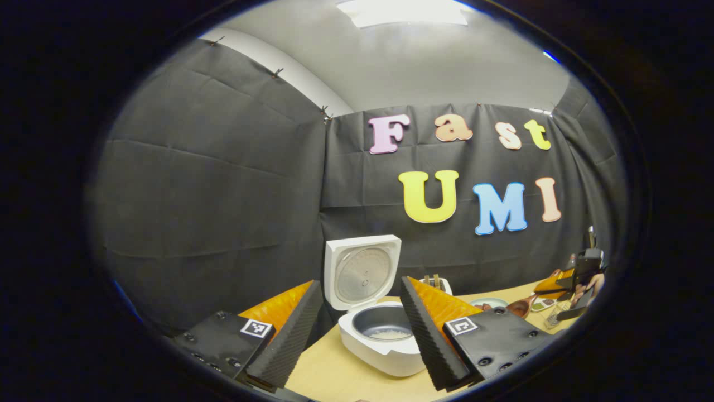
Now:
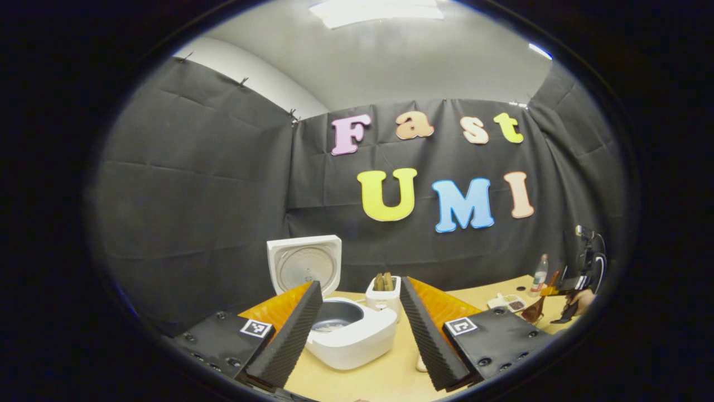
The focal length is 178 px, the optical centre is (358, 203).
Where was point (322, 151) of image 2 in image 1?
[359, 149]
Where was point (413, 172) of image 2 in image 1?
[454, 174]
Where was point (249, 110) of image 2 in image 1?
[283, 102]
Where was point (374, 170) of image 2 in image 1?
[416, 171]
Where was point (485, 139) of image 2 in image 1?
[518, 145]
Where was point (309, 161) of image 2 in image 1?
[346, 159]
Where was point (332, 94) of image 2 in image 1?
[360, 95]
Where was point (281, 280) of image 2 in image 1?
[339, 283]
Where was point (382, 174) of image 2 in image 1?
[425, 175]
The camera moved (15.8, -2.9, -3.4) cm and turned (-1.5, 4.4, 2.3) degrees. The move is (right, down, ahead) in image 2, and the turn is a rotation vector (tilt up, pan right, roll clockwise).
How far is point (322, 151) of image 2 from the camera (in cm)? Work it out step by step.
Match in image 1: (359, 149)
Lens distortion: too large to triangulate
Depth by eye ≈ 120.7 cm
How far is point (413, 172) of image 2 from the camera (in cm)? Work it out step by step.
Match in image 1: (454, 174)
Lens distortion: too large to triangulate
Depth by eye ≈ 95.6 cm
